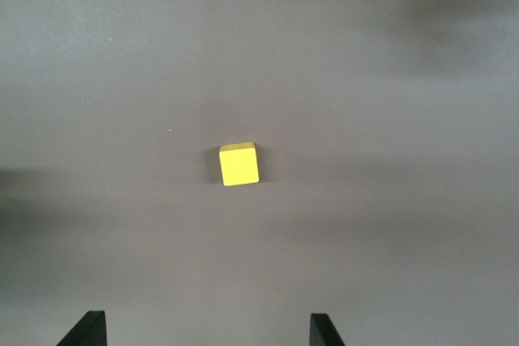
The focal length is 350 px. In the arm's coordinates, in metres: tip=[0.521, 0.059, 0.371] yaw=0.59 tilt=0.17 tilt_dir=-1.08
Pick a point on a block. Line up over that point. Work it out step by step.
Block: at (238, 165)
Spot straight below the gripper: (227, 172)
Error right in the picture ~ 0.016 m
Error up in the picture ~ 0.009 m
Picture right, in the arm's axes = (cos(yaw), sin(yaw)) = (cos(0.59), sin(0.59)) = (0.831, 0.556)
Picture up, in the arm's axes = (-sin(yaw), cos(yaw)) = (-0.556, 0.831)
Move = error right * picture right + error up * picture up = 0.016 * (0.831, 0.556) + 0.009 * (-0.556, 0.831) = (0.008, 0.016) m
New position = tip + move = (0.521, 0.059) + (0.008, 0.016) = (0.529, 0.075) m
Length of the move = sqrt(0.008**2 + 0.016**2) = 0.018 m
Lined up before moving (within 0.02 m)? 0.018 < 0.02, so yes
